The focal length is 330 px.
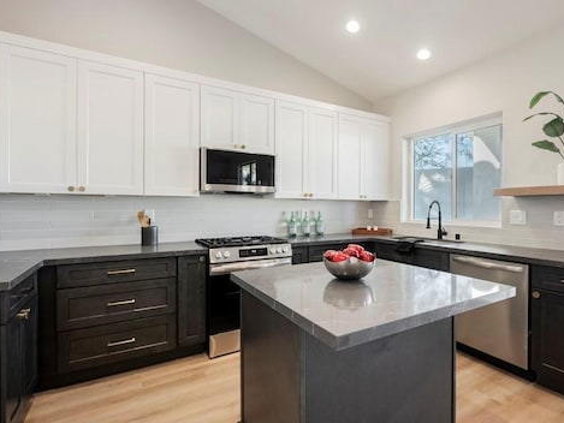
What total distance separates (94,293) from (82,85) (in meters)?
1.55

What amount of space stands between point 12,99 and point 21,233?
100 cm

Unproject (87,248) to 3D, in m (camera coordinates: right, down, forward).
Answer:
(-1.57, 0.30, 2.79)

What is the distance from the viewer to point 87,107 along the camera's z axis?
261cm

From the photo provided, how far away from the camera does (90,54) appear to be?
2620mm

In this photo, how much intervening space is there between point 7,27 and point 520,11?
398 centimetres

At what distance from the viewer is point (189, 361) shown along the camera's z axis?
274cm

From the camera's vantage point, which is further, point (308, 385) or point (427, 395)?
point (427, 395)

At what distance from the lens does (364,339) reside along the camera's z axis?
3.13 feet

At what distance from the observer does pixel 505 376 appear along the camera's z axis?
92.8 inches

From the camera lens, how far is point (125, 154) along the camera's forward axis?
9.03 ft

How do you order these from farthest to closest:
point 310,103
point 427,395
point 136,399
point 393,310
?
point 310,103
point 136,399
point 427,395
point 393,310

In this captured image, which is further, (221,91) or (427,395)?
(221,91)

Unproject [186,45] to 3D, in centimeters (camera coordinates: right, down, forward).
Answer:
(-93, -165, 333)

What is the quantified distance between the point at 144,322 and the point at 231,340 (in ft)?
2.33

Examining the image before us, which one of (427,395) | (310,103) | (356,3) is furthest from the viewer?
(310,103)

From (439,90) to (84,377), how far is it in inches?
163

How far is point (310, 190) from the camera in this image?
144 inches

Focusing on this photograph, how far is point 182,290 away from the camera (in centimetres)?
268

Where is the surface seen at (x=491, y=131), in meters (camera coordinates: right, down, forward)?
(2.08, -0.80, 3.17)

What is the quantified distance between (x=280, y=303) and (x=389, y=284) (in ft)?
1.84

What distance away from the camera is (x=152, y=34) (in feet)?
10.4
